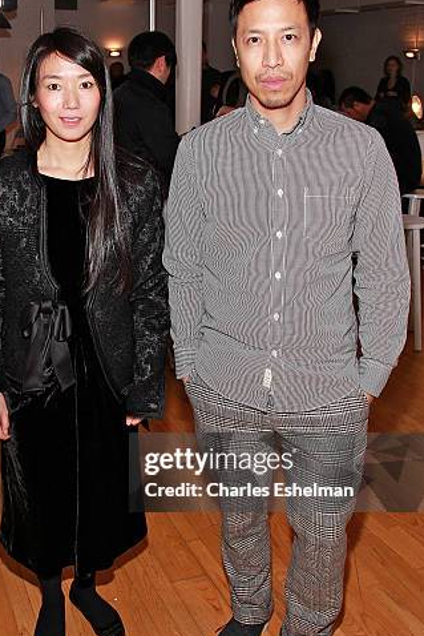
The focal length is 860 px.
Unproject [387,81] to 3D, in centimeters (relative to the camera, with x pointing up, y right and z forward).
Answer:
(341, 253, 1252)

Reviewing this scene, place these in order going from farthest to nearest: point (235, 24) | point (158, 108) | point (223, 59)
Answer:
point (223, 59) > point (158, 108) > point (235, 24)

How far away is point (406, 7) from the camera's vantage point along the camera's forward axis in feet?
46.0

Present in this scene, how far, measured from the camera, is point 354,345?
1.89 meters

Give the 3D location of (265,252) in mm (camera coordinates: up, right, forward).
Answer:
(136, 110, 1776)

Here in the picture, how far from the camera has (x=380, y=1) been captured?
44.5 feet

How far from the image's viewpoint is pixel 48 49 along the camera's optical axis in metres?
1.86

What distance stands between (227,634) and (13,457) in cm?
72

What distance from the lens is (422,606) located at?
2.51 meters

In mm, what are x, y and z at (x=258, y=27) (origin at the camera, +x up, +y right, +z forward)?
(567, 91, 1688)

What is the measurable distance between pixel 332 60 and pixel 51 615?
48.9 feet

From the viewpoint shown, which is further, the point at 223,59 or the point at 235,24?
the point at 223,59

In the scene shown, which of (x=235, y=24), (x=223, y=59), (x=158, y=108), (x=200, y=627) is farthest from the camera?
(x=223, y=59)

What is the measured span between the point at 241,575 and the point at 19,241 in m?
0.96

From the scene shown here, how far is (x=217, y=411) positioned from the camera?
190 centimetres

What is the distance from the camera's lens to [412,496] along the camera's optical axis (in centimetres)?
320

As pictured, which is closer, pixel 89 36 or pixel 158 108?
pixel 89 36

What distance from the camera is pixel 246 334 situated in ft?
5.99

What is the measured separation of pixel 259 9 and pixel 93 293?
71cm

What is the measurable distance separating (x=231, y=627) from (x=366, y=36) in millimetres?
14225

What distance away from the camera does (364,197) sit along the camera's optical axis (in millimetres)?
1753

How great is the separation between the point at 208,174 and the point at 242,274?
223 mm

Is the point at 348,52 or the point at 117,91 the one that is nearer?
the point at 117,91
